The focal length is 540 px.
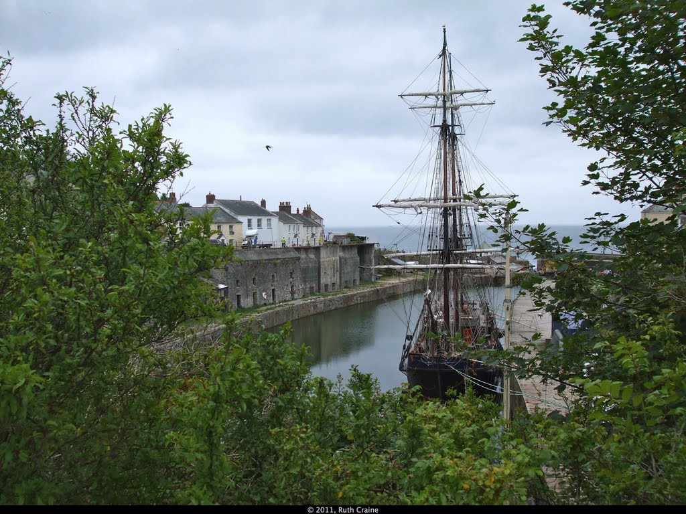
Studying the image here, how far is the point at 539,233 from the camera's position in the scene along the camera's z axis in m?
5.39

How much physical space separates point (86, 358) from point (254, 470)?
2.11 metres

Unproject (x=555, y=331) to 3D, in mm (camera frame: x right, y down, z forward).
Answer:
(7276, 2563, 18672)

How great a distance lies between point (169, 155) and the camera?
4973 millimetres

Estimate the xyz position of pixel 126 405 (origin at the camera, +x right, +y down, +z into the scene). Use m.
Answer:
(-1.72, 1.18, 4.32)

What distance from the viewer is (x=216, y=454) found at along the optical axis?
3902mm

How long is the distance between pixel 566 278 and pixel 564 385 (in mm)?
999

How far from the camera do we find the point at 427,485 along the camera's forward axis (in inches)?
170

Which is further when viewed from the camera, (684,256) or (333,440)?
(333,440)

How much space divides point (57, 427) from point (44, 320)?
735 mm

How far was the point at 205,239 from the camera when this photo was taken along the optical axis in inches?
159

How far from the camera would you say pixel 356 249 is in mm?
55969

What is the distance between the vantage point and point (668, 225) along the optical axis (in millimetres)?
4922

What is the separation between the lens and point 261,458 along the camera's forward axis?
5359 millimetres

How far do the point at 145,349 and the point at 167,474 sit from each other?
1.03 metres

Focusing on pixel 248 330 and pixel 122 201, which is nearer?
pixel 122 201

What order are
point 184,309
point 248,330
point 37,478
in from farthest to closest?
point 248,330
point 184,309
point 37,478

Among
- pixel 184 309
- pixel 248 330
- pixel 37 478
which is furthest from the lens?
pixel 248 330

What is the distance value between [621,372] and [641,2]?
3.06m

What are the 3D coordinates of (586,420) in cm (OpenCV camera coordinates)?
(228, 153, 509)

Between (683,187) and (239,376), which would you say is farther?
(683,187)

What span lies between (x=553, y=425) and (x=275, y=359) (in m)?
2.77

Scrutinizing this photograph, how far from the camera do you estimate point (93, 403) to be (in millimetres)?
4207
